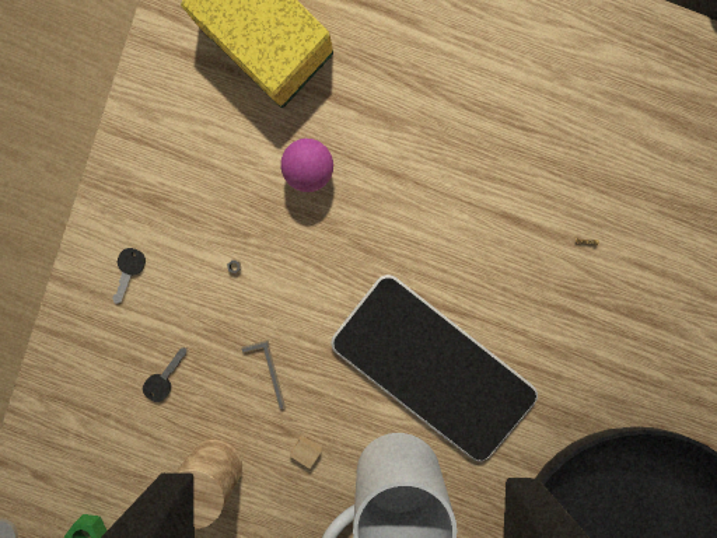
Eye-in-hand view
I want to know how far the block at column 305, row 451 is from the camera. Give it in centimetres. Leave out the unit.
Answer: 40
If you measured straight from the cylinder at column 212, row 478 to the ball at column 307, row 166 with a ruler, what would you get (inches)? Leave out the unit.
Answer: 9
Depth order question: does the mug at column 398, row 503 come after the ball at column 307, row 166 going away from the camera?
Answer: Yes.
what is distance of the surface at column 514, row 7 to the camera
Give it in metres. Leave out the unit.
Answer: 0.37
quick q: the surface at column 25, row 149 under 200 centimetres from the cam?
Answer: Yes.
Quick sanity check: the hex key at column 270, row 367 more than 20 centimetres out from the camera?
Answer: Yes.
